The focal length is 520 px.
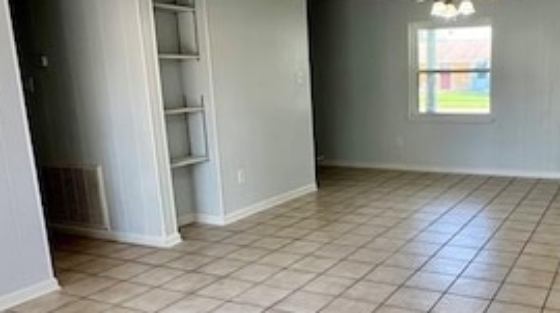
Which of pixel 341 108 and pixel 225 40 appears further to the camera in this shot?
pixel 341 108

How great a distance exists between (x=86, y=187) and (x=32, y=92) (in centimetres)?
94

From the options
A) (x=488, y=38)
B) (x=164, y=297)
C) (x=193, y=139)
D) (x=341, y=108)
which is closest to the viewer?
(x=164, y=297)

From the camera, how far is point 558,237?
12.7 ft

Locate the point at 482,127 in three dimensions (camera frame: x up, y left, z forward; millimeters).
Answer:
(381, -2654, 6454)

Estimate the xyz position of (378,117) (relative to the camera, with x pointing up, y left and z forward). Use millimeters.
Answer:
(553, -1447, 7329)

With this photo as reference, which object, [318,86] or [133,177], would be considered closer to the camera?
[133,177]

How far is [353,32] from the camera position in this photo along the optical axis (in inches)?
287

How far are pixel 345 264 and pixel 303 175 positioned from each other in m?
2.38

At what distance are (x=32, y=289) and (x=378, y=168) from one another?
476 centimetres

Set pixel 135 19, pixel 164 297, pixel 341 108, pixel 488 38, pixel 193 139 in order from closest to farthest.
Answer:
pixel 164 297 < pixel 135 19 < pixel 193 139 < pixel 488 38 < pixel 341 108

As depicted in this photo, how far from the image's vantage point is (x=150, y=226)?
4.62m

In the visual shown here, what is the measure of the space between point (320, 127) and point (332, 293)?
487 centimetres

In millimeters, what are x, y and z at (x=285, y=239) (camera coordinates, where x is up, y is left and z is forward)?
(-705, -87, 4476)

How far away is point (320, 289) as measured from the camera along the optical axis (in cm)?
336

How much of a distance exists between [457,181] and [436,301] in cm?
352

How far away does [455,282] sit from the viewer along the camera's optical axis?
323 cm

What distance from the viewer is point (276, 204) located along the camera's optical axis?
18.5 ft

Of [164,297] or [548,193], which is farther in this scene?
[548,193]

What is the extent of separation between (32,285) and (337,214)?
2549 millimetres

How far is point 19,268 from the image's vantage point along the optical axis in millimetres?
3682

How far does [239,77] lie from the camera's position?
16.9 ft

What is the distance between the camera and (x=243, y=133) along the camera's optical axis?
524 cm
